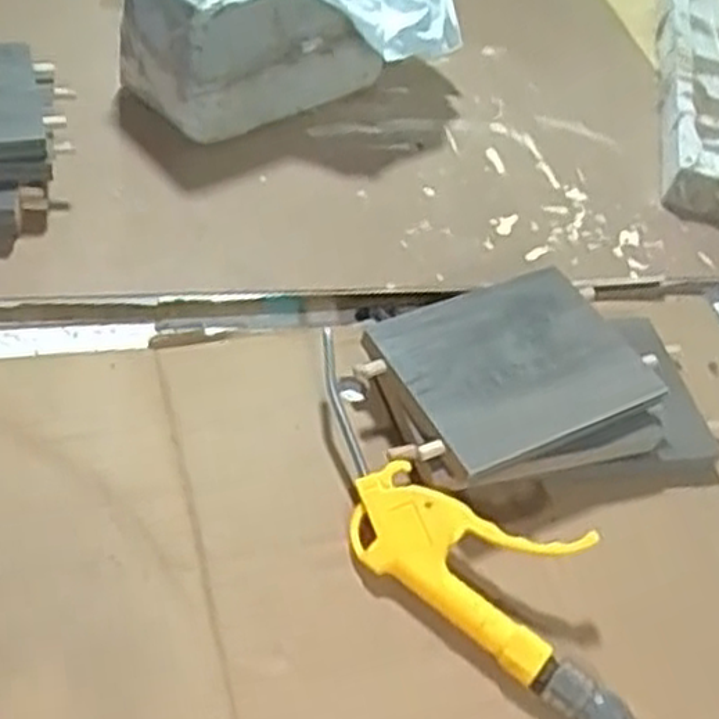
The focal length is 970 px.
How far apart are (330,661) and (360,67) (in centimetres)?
48.2

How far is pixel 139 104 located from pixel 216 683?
1.466 ft

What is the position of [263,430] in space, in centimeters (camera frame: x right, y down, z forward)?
(-6.0, 4.4, 60.0)

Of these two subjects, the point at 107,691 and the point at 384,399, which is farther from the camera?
the point at 384,399

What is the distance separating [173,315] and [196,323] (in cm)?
1.6

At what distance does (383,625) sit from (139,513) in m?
0.15

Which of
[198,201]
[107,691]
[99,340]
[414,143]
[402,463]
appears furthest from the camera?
[414,143]

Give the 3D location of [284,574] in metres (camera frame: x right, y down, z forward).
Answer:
(-0.042, 0.119, 0.541)

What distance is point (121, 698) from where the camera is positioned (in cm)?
48.3

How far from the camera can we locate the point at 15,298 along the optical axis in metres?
0.62

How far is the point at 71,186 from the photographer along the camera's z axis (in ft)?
2.19

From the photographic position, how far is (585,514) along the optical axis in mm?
599

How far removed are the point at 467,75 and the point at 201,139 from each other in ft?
0.96

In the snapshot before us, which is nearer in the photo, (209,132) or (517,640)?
(517,640)

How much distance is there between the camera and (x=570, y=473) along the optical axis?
60.6cm

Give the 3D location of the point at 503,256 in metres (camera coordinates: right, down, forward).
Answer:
(0.106, -0.076, 0.720)

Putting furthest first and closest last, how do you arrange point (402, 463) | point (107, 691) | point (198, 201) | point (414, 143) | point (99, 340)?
point (414, 143)
point (198, 201)
point (99, 340)
point (402, 463)
point (107, 691)

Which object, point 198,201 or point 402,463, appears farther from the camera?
point 198,201

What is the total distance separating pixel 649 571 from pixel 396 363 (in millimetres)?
188

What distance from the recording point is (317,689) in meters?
0.50

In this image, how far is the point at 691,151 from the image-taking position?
787 millimetres

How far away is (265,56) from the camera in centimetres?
71.5

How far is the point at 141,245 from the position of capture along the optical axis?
0.67 meters
